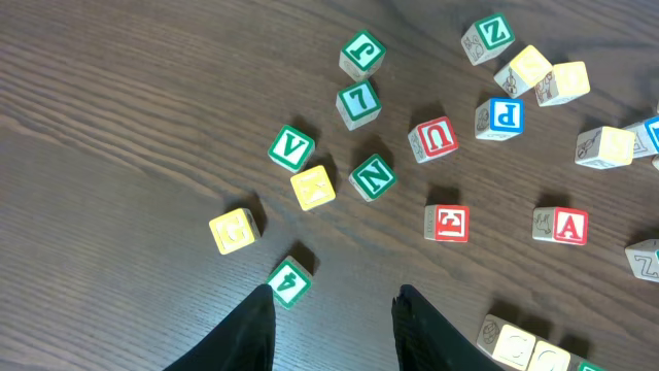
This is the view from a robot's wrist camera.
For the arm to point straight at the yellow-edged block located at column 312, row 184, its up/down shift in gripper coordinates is 51 mm down.
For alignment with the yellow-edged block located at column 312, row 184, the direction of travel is left.
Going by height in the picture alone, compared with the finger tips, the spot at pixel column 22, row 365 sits lower.
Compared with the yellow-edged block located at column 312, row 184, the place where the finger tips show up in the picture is lower.
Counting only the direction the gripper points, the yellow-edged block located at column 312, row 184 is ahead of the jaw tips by 182 mm.
